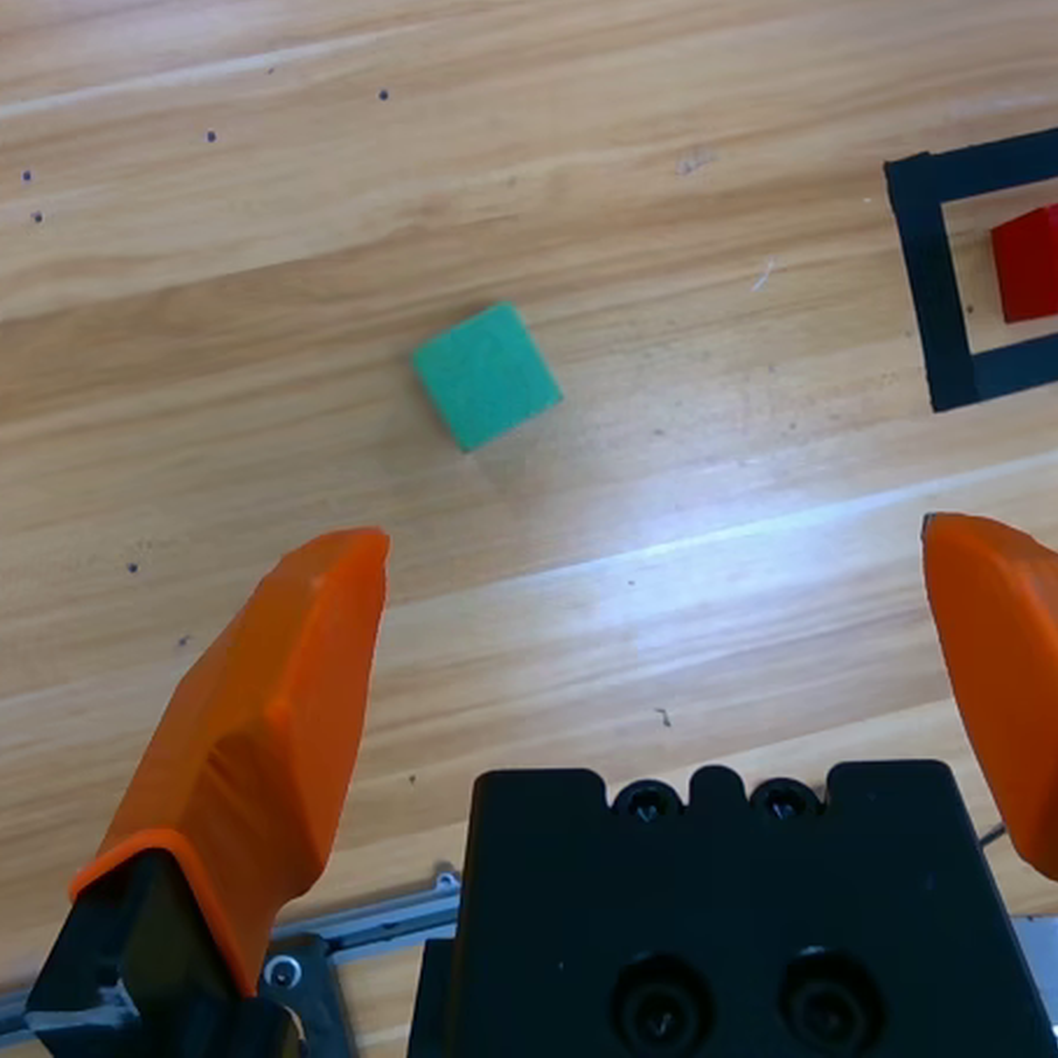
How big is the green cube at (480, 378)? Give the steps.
Real size: about 4.0 cm
Opposite edges: (435, 404), (535, 349)
Apparent size = sqrt((535 - 435)^2 + (404 - 349)^2) = 114 px
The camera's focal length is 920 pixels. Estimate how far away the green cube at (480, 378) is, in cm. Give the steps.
Distance from the camera = focal length * real size / apparent size = 920 * 4.0 / 114 = 32.3 cm
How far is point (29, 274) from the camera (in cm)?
34.3
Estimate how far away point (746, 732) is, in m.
0.377
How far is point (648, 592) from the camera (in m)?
0.370
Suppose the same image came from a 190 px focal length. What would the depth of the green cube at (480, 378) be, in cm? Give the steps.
Distance from the camera = focal length * real size / apparent size = 190 * 4.0 / 114 = 6.7 cm
